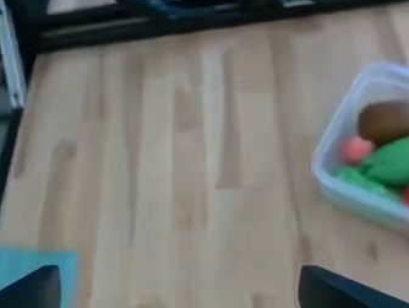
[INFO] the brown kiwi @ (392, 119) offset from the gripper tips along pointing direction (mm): 355
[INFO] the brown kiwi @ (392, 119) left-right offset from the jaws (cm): right 25.4
